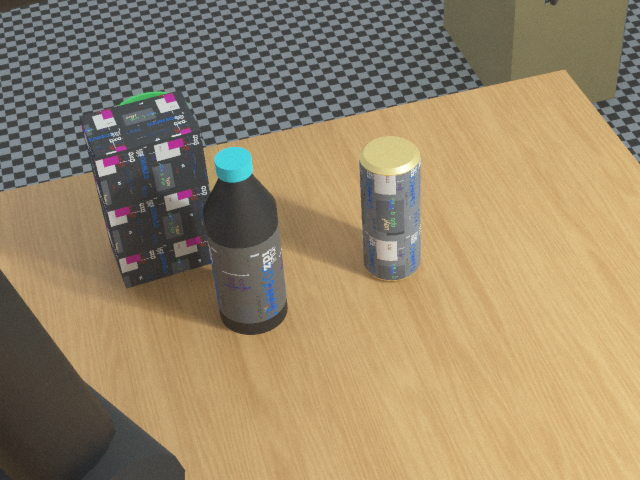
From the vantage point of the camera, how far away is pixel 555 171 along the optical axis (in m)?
1.19

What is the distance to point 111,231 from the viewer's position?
3.483 feet

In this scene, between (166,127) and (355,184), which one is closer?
(166,127)

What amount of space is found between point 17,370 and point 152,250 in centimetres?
42.9

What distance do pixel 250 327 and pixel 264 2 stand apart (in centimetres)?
197.1

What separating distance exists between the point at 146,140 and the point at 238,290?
0.495 feet

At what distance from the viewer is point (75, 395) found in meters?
0.72

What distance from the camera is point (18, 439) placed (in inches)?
27.22

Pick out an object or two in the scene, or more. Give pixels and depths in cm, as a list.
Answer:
- can (390, 207): 101.9 cm

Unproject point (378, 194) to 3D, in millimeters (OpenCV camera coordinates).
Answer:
(51, -39, 1012)

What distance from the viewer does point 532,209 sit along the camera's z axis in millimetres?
1147

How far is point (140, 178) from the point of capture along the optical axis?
1023mm

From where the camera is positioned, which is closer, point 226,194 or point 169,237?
point 226,194

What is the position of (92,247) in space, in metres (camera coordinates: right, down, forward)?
(-0.222, 0.007, 1.144)

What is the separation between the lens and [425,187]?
1.18m

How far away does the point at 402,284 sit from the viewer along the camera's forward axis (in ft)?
3.55

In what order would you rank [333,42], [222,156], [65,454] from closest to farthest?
[65,454]
[222,156]
[333,42]

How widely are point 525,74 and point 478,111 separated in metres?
1.18
